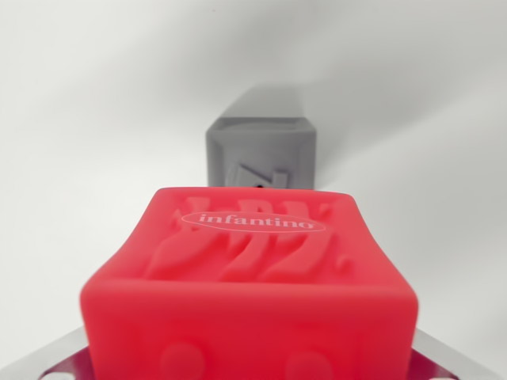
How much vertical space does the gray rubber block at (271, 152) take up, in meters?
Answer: 0.052 m
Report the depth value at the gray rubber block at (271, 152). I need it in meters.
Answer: 0.199 m
